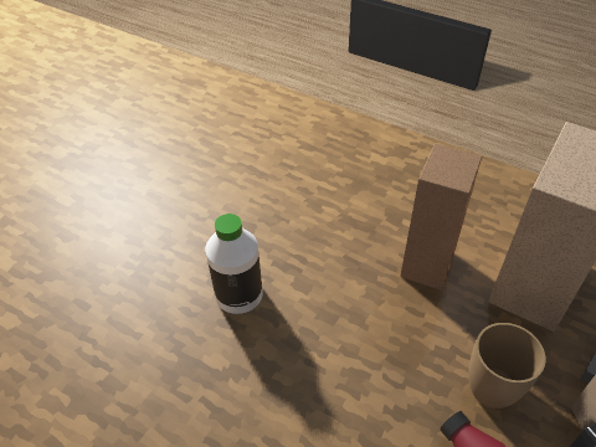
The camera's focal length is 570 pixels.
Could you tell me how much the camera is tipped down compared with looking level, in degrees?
47 deg
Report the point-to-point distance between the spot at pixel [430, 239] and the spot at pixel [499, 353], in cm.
15.1cm
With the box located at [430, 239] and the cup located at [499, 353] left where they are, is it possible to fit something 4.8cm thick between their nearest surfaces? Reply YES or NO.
YES
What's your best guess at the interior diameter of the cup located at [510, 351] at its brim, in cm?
6.5cm
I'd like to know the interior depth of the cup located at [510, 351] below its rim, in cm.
7.6cm
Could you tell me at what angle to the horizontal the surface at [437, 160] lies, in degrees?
0 deg
